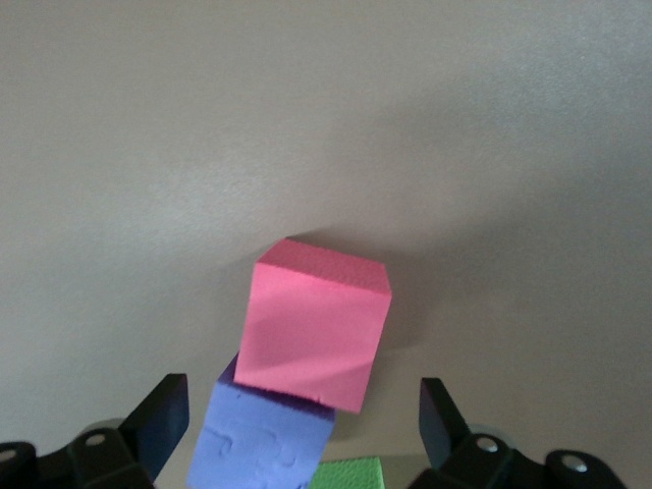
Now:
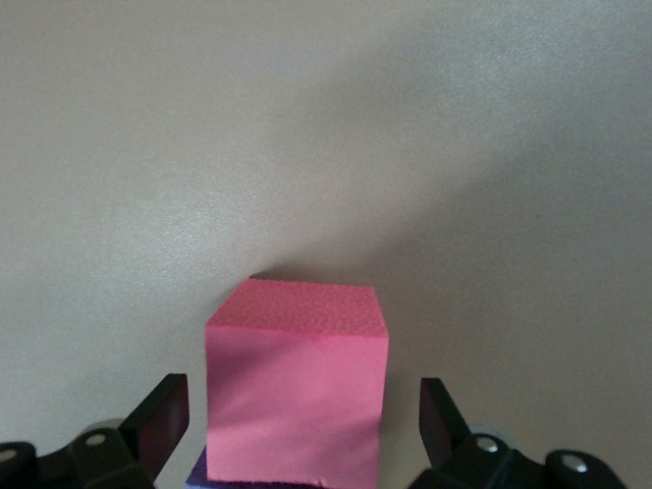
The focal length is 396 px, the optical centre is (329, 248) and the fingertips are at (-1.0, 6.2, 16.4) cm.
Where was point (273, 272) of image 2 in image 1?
[306, 237]
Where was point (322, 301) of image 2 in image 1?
[343, 264]
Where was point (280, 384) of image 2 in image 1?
[302, 317]
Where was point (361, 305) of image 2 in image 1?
[373, 272]
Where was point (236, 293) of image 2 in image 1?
[275, 247]
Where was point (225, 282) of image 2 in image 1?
[264, 239]
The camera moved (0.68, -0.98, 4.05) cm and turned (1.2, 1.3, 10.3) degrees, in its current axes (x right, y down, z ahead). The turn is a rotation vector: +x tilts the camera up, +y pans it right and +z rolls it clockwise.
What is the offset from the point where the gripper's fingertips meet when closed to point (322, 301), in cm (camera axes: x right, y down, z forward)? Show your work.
Match in image 1: (343, 264)
Lens distortion: small
Corrected for the turn = (343, 264) rotated by (-1.2, -1.3, -10.3) degrees = (337, 270)
Parallax in y = 270 − 301 = -31 px
Pixels from centre = 270 − 248 = 22 px
Depth = (focal length × move down − pixels from centre × move ahead) / parallax = (396 × (-0.98) − 22 × 4.05) / (-31) = (-388.08 − 89.1) / (-31) = -477.18 / (-31) = 15.4 cm
Right of the camera = (x − centre x) × depth / focal length = (322 − 329) × 15.4 / 396 = -0.3 cm
Down from the camera = (y − centre y) × depth / focal length = (301 − 248) × 15.4 / 396 = 2.1 cm
Offset = (right, down, depth) − fingertips = (-0.3, 2.1, 15.4) − (-1.0, 6.2, 16.4) = (0.7, -4.1, -1.0) cm
Between the fingers? no
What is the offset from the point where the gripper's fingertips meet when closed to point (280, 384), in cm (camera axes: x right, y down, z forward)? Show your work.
Match in image 1: (302, 317)
Lens distortion: small
Corrected for the turn = (302, 317) rotated by (-1.2, -1.3, -10.3) degrees = (306, 330)
Parallax in y = 330 − 384 = -54 px
Pixels from centre = 330 − 248 = 82 px
Depth = (focal length × move down − pixels from centre × move ahead) / parallax = (396 × (-0.98) − 82 × 4.05) / (-54) = (-388.08 − 332.1) / (-54) = -720.18 / (-54) = 13.3 cm
Right of the camera = (x − centre x) × depth / focal length = (280 − 329) × 13.3 / 396 = -1.6 cm
Down from the camera = (y − centre y) × depth / focal length = (384 − 248) × 13.3 / 396 = 4.6 cm
Offset = (right, down, depth) − fingertips = (-1.6, 4.6, 13.3) − (-1.0, 6.2, 16.4) = (-0.6, -1.6, -3.1) cm
Between the fingers? no
